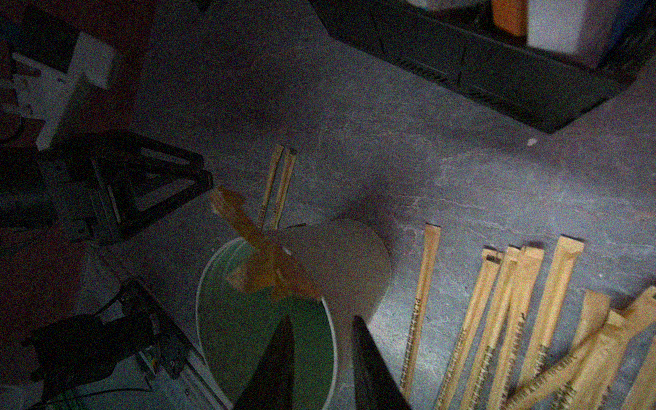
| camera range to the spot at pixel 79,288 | 22.6 inches |
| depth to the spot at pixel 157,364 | 16.1 inches |
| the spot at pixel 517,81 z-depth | 6.4 inches |
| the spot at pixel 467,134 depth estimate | 8.9 inches |
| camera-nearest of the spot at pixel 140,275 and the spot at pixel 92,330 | the spot at pixel 92,330 |
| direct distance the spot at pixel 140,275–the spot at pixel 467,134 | 23.6 inches |
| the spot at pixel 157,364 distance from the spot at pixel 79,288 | 14.3 inches |
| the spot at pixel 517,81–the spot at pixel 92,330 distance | 22.6 inches |
